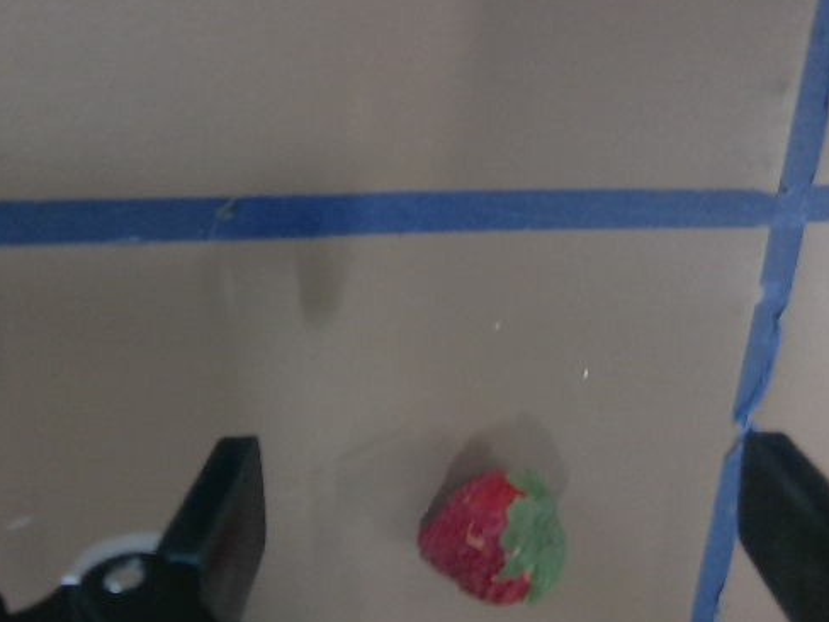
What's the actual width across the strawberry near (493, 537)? 3.2 cm
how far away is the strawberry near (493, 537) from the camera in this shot 18.6 cm
